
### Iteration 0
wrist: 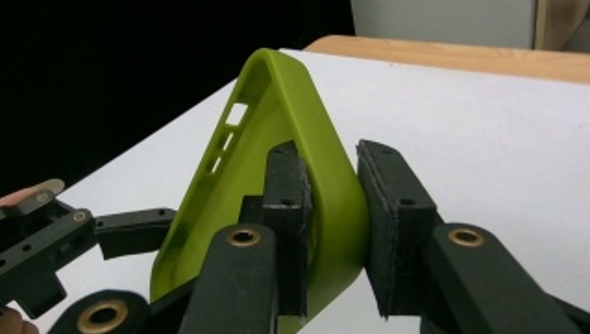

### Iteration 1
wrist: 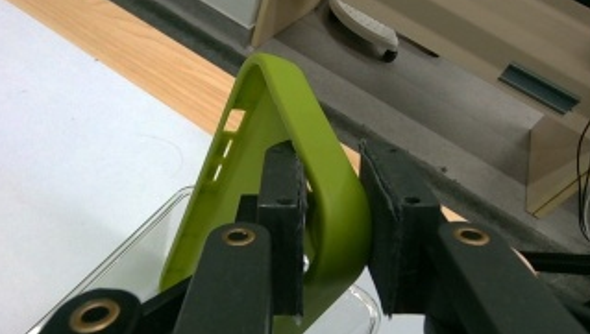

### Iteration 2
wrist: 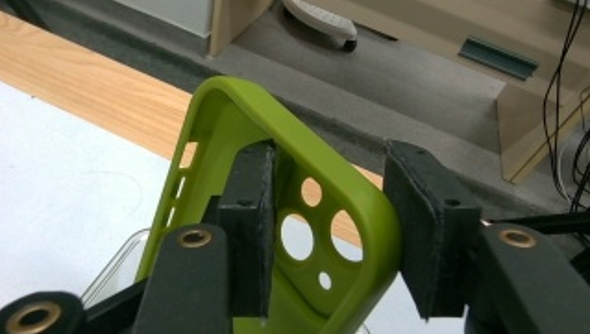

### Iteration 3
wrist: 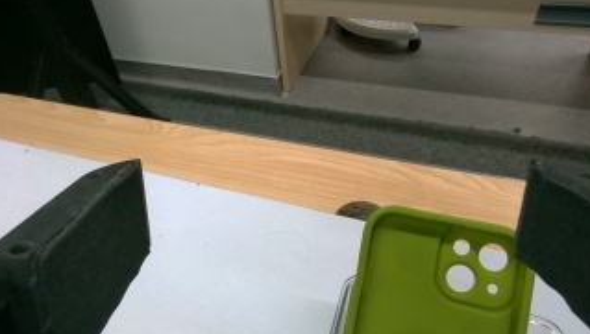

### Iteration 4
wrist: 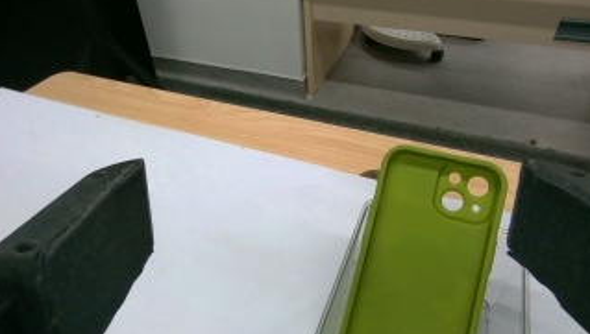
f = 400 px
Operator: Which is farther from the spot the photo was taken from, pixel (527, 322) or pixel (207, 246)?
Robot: Pixel (207, 246)
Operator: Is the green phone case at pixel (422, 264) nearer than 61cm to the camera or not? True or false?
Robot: True
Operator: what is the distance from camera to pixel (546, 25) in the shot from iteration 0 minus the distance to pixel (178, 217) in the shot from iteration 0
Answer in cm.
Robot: 111.7cm
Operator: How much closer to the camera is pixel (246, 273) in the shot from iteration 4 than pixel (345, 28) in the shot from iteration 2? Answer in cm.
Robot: 136.2cm
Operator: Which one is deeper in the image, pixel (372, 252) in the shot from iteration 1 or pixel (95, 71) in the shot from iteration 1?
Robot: Pixel (95, 71) in the shot from iteration 1
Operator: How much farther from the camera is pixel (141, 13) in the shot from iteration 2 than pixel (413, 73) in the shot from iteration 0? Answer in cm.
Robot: 101.9cm
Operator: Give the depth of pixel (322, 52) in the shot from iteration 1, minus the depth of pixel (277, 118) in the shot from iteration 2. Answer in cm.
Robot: 156.7cm
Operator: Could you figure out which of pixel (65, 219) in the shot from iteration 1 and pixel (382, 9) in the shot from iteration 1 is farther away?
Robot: Pixel (382, 9) in the shot from iteration 1
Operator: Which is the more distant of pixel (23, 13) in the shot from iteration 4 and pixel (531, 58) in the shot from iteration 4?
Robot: Pixel (531, 58) in the shot from iteration 4
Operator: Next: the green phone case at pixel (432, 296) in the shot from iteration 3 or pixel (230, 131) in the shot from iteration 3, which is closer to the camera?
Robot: The green phone case at pixel (432, 296) in the shot from iteration 3
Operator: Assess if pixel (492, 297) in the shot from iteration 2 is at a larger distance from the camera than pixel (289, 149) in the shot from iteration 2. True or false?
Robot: False
